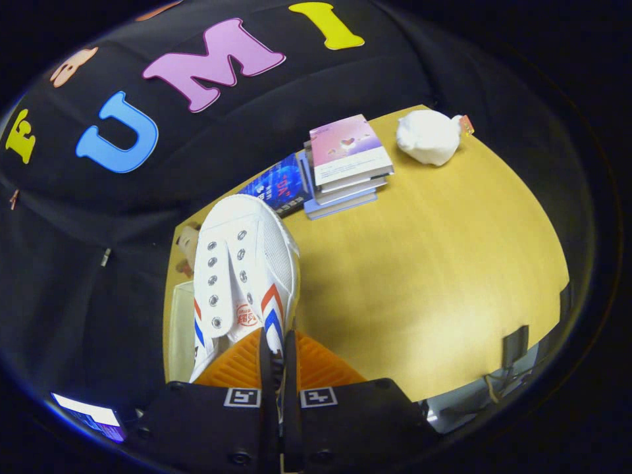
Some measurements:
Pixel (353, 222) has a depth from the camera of 47 cm.
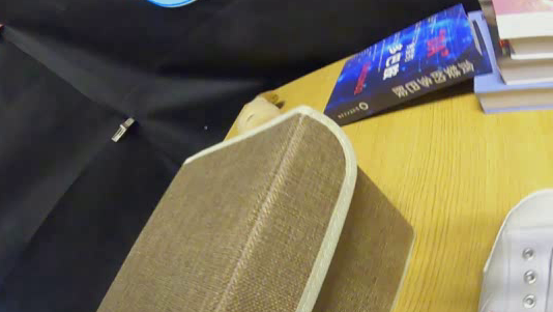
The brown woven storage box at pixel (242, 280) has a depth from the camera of 15 cm.
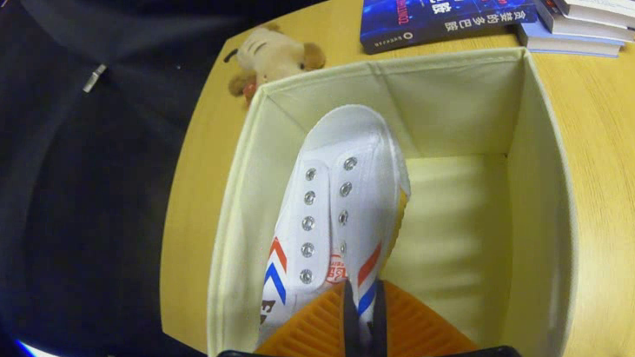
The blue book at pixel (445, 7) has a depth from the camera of 30 cm.
